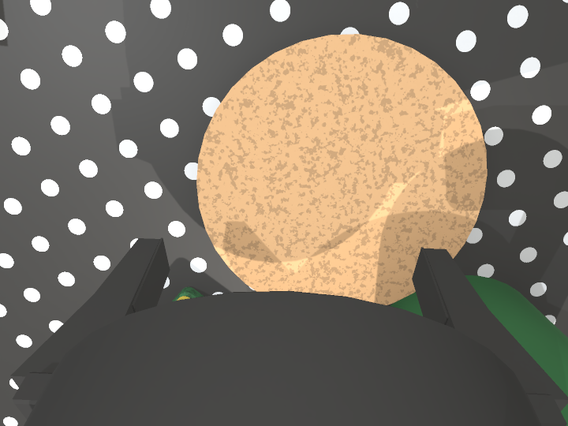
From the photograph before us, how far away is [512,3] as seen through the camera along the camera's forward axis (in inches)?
5.00

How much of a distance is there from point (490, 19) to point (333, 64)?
0.173 ft

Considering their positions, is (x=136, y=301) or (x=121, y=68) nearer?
(x=136, y=301)

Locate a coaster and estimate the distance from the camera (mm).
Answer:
(341, 169), 141 mm

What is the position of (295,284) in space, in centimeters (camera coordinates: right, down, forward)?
(0.5, 2.8, 15.7)

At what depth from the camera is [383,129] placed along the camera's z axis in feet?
0.448

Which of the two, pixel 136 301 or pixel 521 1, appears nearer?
pixel 136 301

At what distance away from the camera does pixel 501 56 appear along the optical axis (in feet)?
0.434

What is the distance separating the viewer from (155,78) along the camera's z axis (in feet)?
0.442

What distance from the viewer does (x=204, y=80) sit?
135 millimetres

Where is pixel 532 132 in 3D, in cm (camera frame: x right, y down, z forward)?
(8.8, -2.8, 14.1)

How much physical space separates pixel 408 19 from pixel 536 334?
0.354 ft

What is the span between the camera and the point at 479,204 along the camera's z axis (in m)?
0.145

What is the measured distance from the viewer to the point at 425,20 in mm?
129

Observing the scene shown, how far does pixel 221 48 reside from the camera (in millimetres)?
132

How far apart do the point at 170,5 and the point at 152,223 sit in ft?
0.250

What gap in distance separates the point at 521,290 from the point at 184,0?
16.7 centimetres
